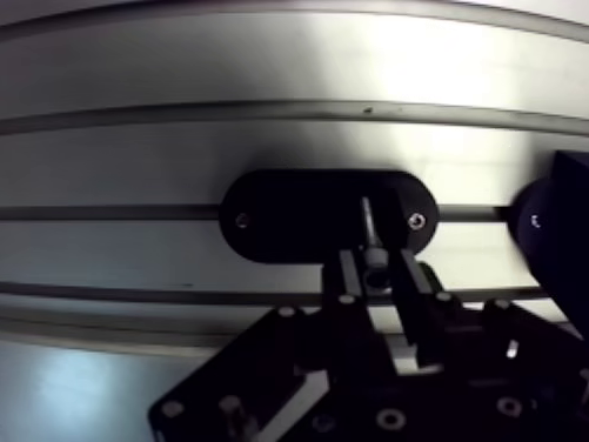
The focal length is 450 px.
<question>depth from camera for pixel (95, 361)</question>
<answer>241 millimeters.</answer>
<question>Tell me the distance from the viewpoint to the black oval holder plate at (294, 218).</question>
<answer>206 millimeters.</answer>
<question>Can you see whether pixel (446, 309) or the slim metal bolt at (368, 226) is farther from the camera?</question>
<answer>The slim metal bolt at (368, 226).</answer>
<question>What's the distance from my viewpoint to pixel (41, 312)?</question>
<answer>245 millimeters.</answer>
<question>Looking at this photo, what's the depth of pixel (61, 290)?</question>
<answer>242 millimeters.</answer>
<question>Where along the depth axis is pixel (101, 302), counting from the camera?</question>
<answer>240 millimeters.</answer>
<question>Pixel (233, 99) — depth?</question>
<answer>198 millimeters.</answer>
